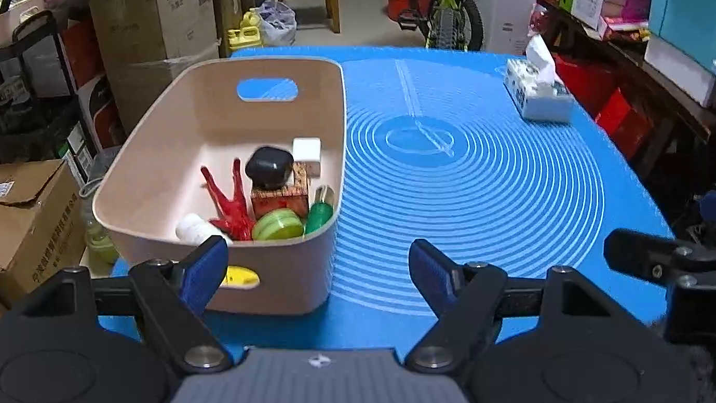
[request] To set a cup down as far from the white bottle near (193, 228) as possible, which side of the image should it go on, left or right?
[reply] Right
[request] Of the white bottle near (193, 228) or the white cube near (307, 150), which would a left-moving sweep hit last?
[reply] The white bottle
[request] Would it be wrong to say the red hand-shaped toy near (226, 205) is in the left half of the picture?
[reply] No
